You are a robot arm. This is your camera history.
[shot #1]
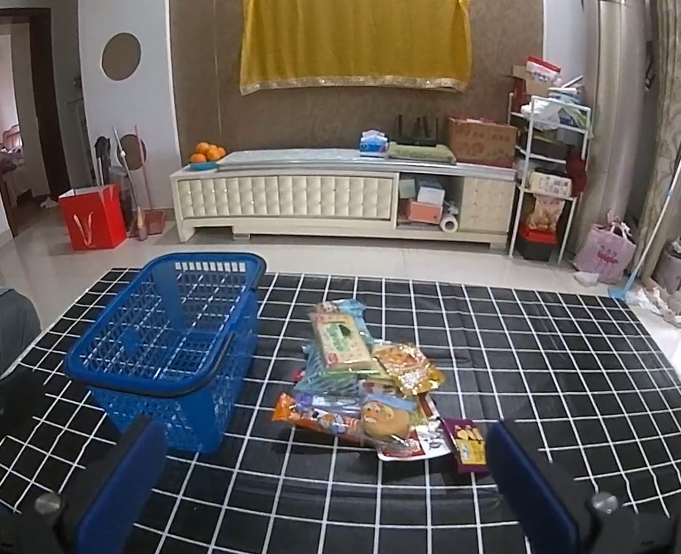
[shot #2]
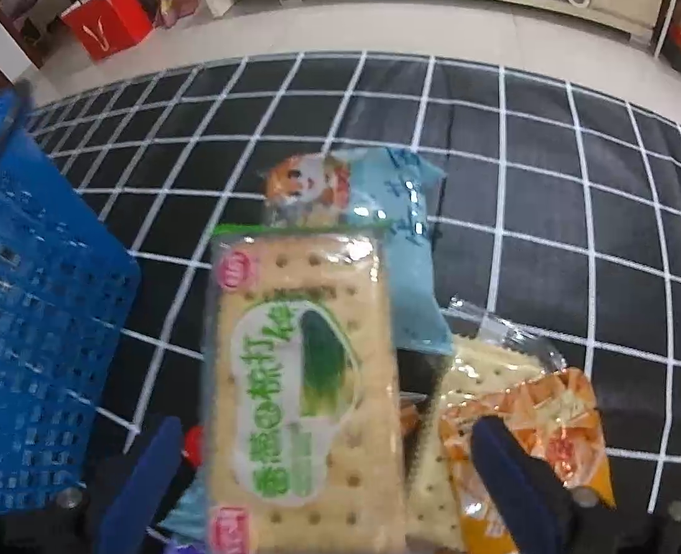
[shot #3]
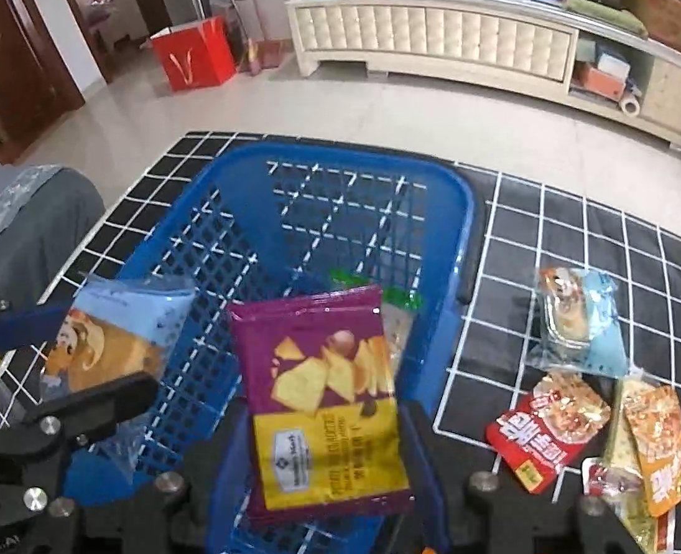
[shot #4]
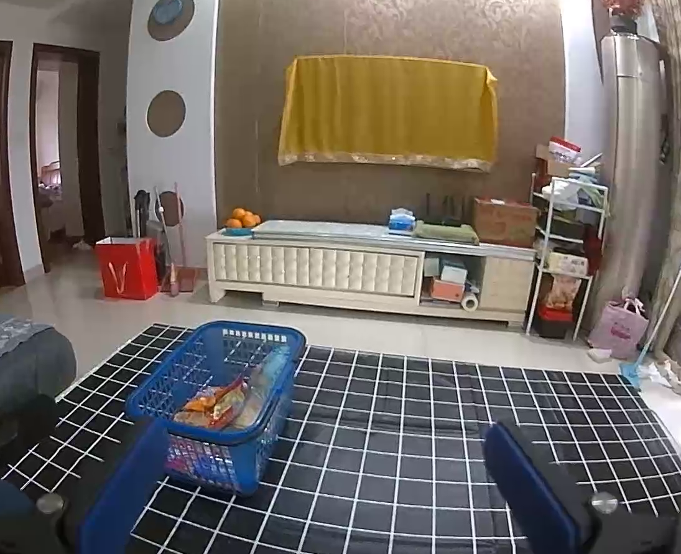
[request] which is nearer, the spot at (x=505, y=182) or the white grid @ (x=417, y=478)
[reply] white grid @ (x=417, y=478)
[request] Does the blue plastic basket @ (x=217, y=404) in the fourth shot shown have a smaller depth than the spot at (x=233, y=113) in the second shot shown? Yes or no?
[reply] No.
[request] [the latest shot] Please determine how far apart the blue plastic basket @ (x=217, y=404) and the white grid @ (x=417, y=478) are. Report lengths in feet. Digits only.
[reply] 1.0
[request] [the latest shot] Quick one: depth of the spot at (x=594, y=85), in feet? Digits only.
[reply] 5.5
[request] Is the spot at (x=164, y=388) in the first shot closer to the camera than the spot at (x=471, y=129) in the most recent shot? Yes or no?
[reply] Yes.
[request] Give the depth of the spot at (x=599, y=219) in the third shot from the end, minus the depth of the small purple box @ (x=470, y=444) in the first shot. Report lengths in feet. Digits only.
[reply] -0.7
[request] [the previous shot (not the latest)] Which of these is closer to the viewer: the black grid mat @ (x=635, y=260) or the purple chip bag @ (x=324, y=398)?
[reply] purple chip bag
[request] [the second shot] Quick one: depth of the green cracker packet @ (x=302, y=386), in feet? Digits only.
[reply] 0.4
